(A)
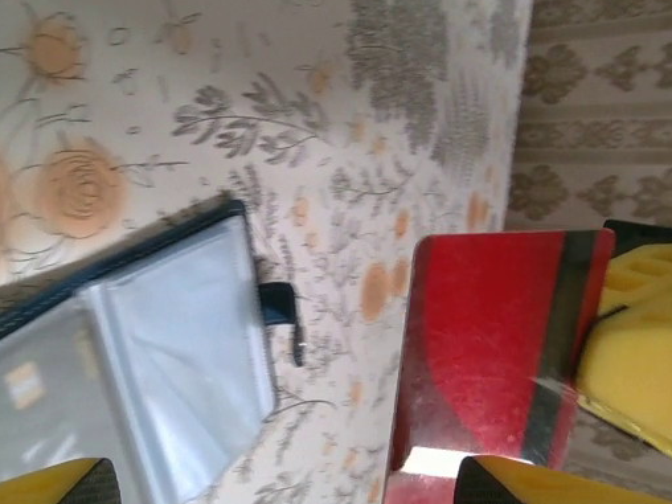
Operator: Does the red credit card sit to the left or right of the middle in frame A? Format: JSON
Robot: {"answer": "right"}
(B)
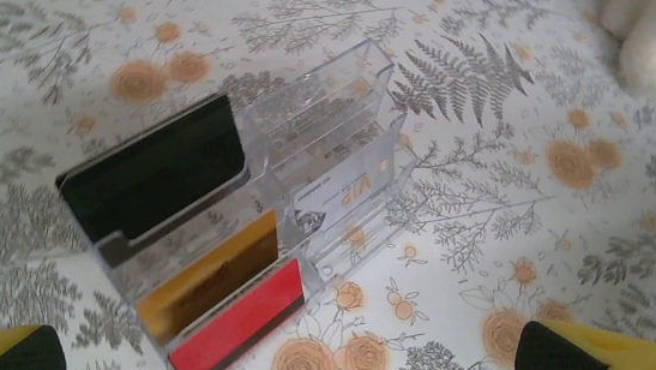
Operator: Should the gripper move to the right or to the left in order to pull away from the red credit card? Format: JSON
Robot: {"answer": "right"}
